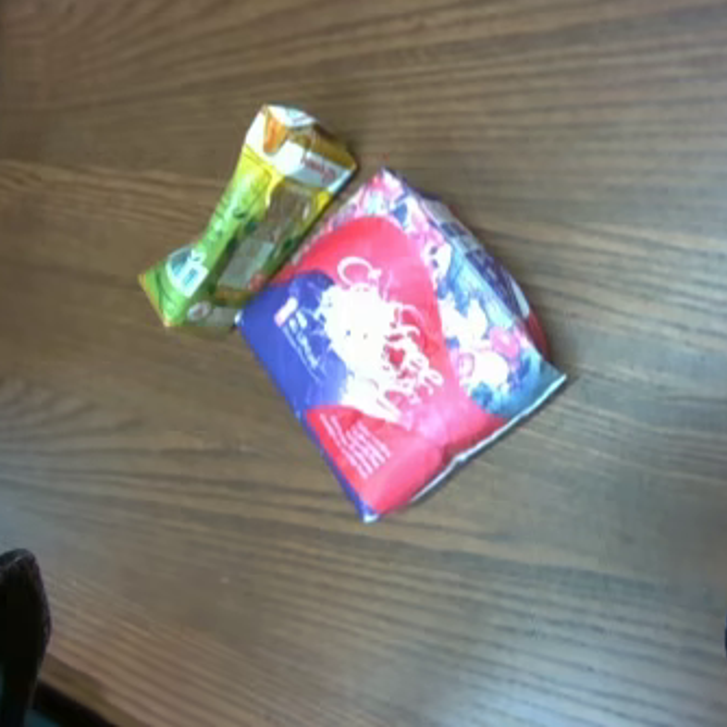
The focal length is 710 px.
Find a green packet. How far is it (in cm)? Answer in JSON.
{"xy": [294, 168], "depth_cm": 37.3}
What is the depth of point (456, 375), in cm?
32.1
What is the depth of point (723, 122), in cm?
33.2
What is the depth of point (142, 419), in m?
0.47
